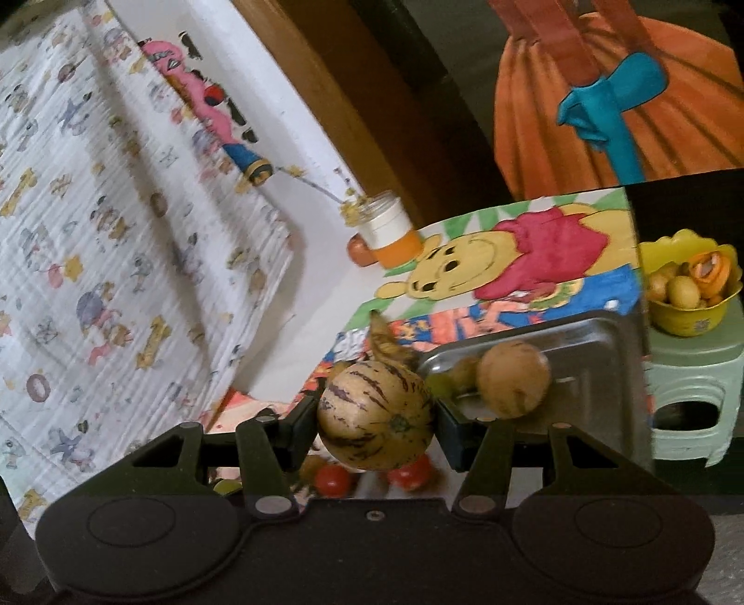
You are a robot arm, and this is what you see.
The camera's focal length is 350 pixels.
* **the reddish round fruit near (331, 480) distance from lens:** 0.26 m
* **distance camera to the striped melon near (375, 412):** 0.11 m
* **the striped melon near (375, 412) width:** 0.04 m
